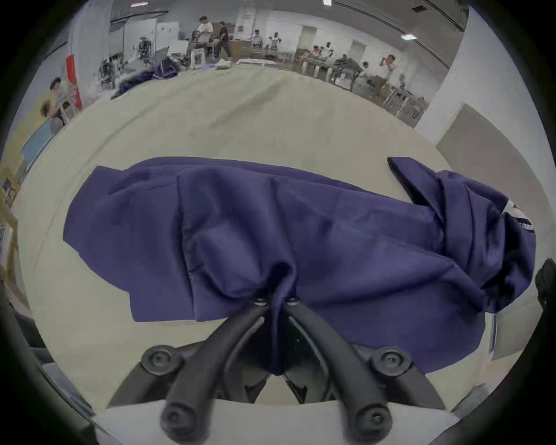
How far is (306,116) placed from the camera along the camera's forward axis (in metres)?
0.329

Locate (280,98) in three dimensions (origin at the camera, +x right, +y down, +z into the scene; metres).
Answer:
(0.007, -0.356, 0.384)

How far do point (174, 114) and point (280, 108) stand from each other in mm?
244

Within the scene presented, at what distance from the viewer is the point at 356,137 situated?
1.057 ft

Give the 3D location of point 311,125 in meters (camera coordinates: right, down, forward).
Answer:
(0.070, -0.206, 0.303)

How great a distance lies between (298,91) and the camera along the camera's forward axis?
18.48 inches

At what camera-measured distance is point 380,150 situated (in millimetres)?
319

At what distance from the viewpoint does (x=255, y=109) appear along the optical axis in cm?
31.0

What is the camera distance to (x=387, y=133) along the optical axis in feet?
1.407

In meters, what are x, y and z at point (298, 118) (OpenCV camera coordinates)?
(0.043, -0.225, 0.309)

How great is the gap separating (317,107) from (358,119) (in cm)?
15.0

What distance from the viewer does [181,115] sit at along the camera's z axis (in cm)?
26.1

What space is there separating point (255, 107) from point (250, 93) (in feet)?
0.444

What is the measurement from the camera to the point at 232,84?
433 millimetres

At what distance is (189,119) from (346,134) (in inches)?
13.17

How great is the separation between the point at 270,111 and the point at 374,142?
0.263 meters

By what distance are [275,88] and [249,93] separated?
0.125 m

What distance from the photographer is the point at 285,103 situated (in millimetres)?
363
